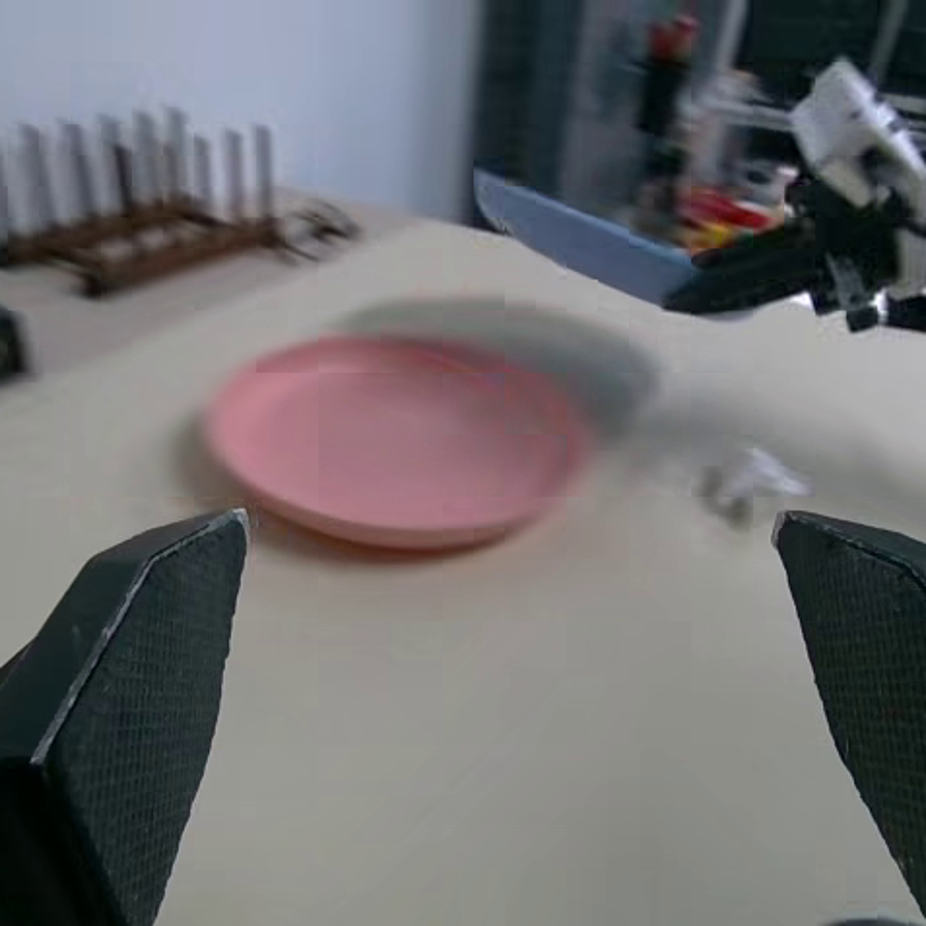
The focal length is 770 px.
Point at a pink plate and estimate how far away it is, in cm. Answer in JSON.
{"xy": [424, 445], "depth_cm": 40.0}
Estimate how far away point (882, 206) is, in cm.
35.3
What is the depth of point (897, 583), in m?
0.076
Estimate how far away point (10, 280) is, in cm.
56.3
